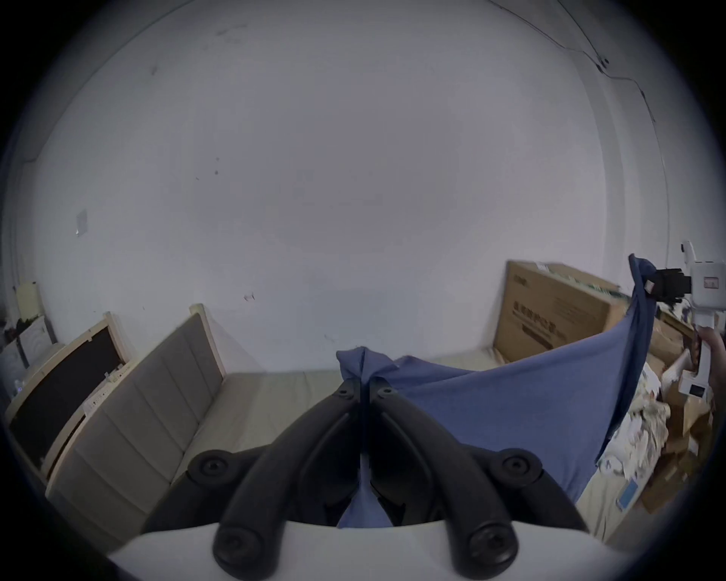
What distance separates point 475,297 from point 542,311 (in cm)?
34.6

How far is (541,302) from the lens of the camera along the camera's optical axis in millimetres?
747

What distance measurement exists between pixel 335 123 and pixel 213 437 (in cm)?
129.5

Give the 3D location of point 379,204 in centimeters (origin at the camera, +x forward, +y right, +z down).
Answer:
(80.0, 6.2, -34.0)

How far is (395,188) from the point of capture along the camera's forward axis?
0.79m

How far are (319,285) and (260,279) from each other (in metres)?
0.26

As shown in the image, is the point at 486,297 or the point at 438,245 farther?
the point at 486,297

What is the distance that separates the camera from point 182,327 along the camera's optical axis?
2.165ft

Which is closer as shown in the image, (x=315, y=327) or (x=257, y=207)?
(x=257, y=207)

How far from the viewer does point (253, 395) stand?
0.80 meters

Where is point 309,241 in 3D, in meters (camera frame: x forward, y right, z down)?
(0.815, -0.212, -0.198)

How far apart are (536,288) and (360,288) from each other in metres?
0.81

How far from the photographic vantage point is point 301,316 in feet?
2.99

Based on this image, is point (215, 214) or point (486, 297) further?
point (486, 297)

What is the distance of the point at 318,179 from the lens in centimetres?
74.2

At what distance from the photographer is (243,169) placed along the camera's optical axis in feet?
2.24

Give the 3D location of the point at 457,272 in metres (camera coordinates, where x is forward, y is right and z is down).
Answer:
(0.933, 0.437, -0.088)

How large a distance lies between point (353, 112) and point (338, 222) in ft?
1.53

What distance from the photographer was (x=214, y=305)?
2.768ft

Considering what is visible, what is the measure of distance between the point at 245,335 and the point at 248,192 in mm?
639

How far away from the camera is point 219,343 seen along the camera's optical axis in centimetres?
90.3
